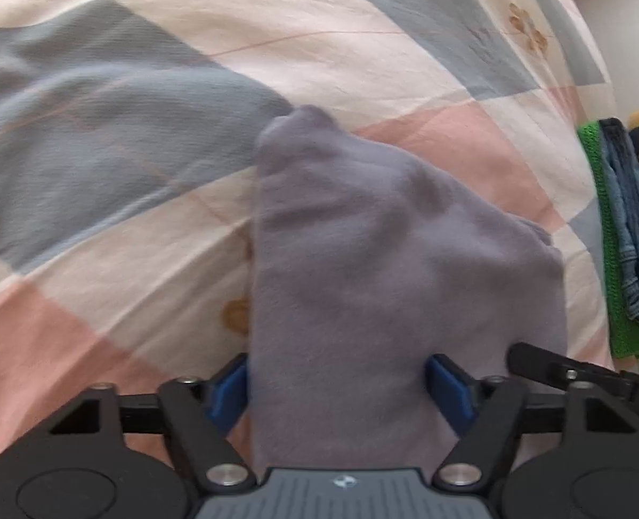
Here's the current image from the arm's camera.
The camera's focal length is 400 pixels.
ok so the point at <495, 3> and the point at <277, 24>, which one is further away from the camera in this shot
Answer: point at <495, 3>
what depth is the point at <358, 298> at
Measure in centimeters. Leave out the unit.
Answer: 11.9
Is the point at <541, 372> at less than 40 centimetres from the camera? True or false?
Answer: true
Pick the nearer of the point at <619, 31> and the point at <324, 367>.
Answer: point at <324, 367>
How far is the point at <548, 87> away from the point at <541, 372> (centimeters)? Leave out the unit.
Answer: 31.5
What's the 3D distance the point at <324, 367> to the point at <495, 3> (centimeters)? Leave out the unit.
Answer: 36.5
